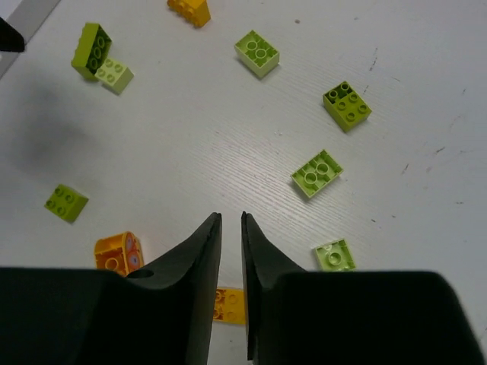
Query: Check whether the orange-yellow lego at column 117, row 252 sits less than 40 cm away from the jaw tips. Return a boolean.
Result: True
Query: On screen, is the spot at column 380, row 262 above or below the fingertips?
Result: Below.
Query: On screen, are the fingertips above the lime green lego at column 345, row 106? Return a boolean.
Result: False.
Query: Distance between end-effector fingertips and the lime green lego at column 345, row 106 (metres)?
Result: ~0.236 m.
